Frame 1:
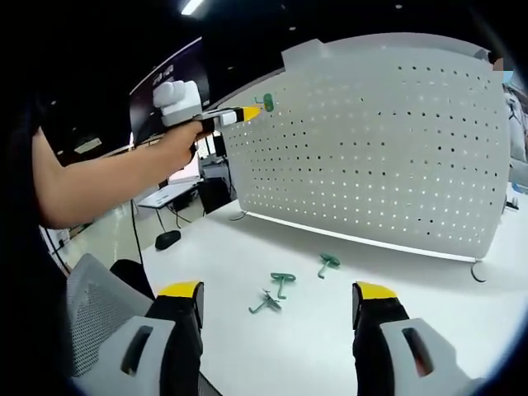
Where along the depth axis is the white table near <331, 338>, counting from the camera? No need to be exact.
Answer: 16 centimetres
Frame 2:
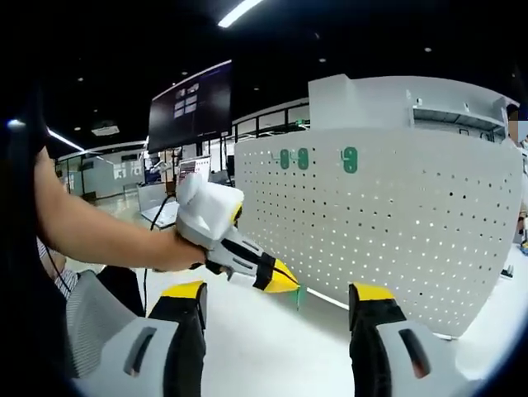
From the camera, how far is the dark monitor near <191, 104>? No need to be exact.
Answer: 63 centimetres
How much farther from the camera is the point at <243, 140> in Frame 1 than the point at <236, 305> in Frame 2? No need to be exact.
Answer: 11 centimetres
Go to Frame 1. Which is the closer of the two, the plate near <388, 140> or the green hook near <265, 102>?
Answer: The plate
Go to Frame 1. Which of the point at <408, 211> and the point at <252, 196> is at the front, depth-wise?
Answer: The point at <408, 211>
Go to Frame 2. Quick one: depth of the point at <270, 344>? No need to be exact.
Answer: 24 centimetres
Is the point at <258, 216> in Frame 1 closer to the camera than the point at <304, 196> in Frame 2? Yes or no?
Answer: No
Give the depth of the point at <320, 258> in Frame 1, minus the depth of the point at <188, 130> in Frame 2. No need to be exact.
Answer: -34 centimetres
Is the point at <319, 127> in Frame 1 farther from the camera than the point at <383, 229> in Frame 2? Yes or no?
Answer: Yes
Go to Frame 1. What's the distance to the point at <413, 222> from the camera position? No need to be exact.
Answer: 24 centimetres
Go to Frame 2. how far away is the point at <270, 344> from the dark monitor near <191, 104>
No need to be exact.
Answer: 88 centimetres
